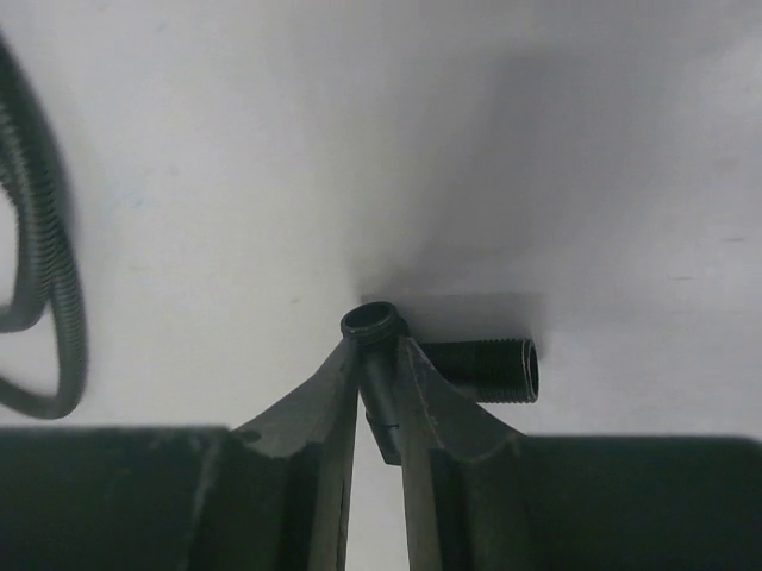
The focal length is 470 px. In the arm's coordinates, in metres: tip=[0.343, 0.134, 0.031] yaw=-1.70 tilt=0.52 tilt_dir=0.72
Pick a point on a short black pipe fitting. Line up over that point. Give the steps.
Short black pipe fitting: pixel (375, 325)
Going straight down, the gripper lands at: (377, 346)
Gap right in the image ≈ 0.001 m
Gap up in the image ≈ 0.012 m
Image right, in the arm's axes = (cos(yaw), sin(yaw)) = (cos(-1.70), sin(-1.70)) = (-0.129, -0.992)
Image up, in the arm's axes = (-sin(yaw), cos(yaw)) = (0.992, -0.129)
Move = gap right × image right + gap up × image up = 0.001 × (-0.129, -0.992) + 0.012 × (0.992, -0.129) = (0.012, -0.003) m
New position = tip + move = (0.343, 0.134) + (0.012, -0.003) = (0.355, 0.131) m
Distance to move = √(0.012² + (-0.003)²) = 0.012 m
Lined up to begin with (within 0.02 m)? 0.012 < 0.02, so yes
